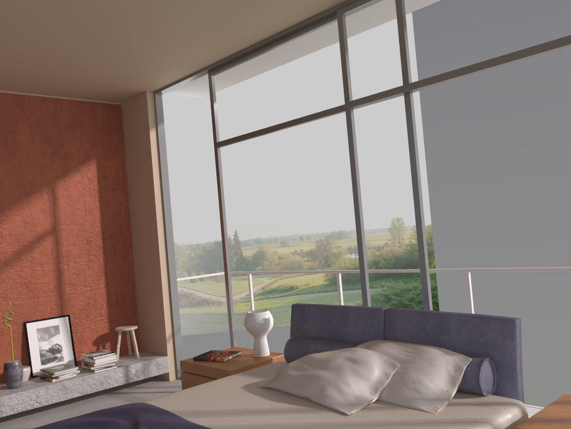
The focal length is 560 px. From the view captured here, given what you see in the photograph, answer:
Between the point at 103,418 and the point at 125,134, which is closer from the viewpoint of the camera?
the point at 103,418

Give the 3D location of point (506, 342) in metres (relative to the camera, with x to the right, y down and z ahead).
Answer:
(1.15, 0.67, 2.92)

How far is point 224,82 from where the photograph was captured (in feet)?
19.8

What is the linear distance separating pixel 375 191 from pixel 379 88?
4.36 m

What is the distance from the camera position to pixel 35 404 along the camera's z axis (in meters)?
5.01

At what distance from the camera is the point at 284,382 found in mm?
3172

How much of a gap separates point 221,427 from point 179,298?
808 inches

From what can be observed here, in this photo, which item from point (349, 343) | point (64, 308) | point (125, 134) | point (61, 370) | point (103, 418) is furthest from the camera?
point (125, 134)

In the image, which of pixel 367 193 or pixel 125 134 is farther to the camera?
pixel 367 193

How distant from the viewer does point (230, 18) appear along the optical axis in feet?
14.0

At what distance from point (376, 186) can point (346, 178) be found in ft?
4.24

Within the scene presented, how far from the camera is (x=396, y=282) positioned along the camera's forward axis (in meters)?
23.3

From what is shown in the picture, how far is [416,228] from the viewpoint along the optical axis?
3835 millimetres

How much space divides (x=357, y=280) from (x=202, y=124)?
9.11 metres

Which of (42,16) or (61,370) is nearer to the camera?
(42,16)

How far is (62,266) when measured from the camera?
5.86m

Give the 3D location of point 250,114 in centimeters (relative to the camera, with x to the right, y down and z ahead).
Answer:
(-148, -418, 2319)

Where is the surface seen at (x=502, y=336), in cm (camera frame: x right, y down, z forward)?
(114, 64, 294)

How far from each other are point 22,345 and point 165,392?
1.50m

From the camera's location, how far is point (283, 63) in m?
5.52

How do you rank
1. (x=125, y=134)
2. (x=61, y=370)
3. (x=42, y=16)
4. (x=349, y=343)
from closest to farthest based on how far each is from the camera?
1. (x=349, y=343)
2. (x=42, y=16)
3. (x=61, y=370)
4. (x=125, y=134)

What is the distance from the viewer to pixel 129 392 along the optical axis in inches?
223

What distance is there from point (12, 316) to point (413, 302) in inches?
780
